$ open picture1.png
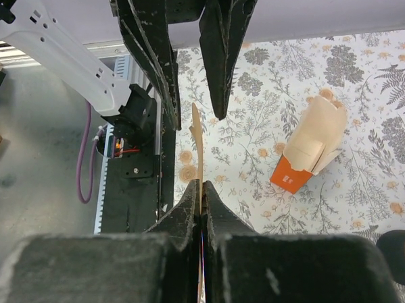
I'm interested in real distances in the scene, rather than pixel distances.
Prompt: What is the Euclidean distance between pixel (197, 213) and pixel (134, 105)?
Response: ~16.3 inches

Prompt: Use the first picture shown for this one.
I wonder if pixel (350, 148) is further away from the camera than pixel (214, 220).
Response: Yep.

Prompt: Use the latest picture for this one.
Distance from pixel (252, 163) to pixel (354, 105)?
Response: It comes to 10.5 inches.

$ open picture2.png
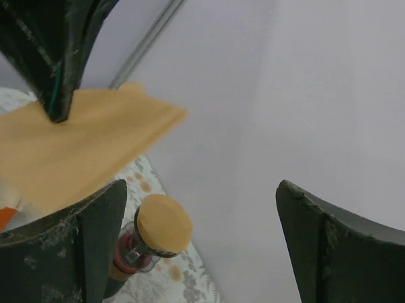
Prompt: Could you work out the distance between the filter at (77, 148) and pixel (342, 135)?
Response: They're about 21.6 inches apart.

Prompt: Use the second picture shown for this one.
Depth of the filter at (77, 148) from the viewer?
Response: I'd estimate 7.5 inches.

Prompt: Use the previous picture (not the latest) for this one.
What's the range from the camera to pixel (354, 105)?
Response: The depth is 22.9 inches.

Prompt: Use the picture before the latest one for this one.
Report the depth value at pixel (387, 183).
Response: Approximately 19.8 inches.

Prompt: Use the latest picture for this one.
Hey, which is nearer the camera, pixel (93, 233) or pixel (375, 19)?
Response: Pixel (93, 233) is closer to the camera.

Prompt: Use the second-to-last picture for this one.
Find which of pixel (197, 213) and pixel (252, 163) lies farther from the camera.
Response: Pixel (252, 163) is farther.

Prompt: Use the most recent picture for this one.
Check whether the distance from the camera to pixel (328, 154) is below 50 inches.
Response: Yep.

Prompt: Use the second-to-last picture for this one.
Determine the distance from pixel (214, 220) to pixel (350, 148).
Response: roughly 21.4 inches

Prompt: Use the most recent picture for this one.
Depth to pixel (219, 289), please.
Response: Approximately 28.9 inches.

